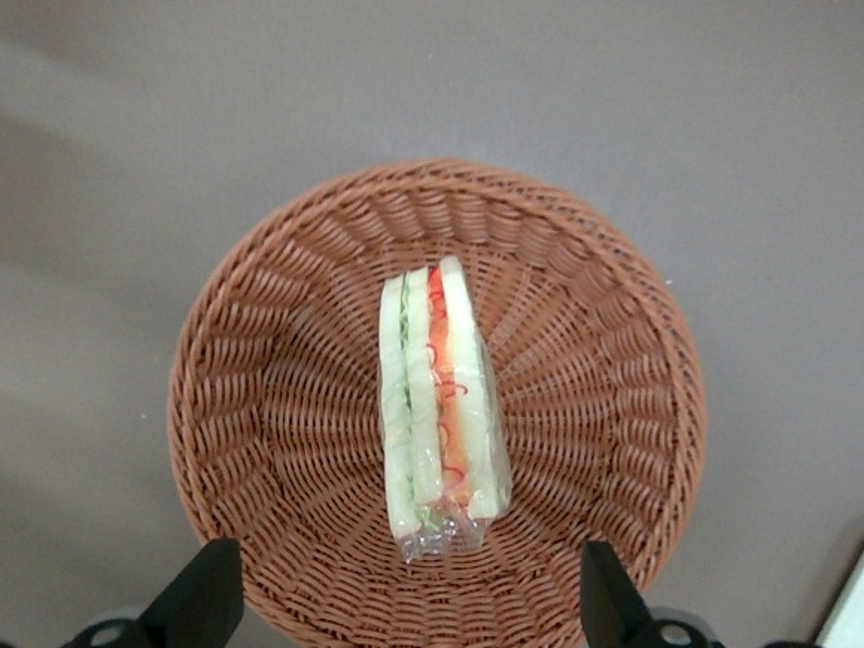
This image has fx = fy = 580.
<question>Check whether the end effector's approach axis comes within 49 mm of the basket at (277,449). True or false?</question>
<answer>False.</answer>
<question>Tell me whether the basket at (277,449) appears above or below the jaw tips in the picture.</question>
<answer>Above.</answer>
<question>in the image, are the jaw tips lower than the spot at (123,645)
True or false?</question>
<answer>False.</answer>
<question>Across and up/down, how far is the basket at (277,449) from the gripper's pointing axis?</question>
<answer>99 mm to the left; 32 mm down.</answer>
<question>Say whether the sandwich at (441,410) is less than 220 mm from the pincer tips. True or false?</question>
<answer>True.</answer>
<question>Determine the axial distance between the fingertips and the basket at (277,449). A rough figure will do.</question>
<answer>Approximately 195 mm.</answer>
